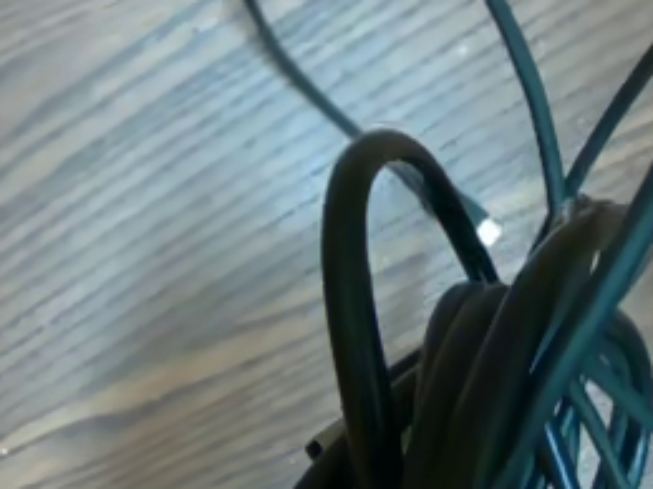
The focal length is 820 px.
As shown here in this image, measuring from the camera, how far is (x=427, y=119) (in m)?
0.312

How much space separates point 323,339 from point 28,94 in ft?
0.449

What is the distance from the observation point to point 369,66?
0.311m

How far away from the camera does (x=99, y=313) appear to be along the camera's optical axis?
305 mm

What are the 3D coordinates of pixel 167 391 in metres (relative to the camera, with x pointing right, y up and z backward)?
(-0.056, -0.054, -0.306)

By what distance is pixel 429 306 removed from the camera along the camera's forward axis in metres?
0.310

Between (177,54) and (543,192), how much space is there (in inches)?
5.77

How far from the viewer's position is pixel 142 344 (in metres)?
0.305

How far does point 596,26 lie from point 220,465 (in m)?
0.222

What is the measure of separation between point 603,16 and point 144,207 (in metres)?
0.191

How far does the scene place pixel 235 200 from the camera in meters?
0.308

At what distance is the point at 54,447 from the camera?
11.95 inches

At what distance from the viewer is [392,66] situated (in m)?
0.311

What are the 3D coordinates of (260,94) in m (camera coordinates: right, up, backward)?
(-0.023, 0.055, -0.309)

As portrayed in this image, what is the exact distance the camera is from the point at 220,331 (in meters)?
0.307

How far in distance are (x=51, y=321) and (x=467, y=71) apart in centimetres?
17.8

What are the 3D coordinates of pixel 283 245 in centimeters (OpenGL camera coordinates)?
(-1.5, -0.1, -30.8)

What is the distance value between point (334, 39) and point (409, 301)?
10.3 cm
